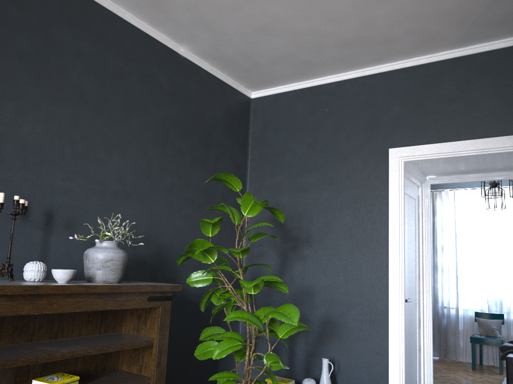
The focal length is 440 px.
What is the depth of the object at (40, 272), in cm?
223.1
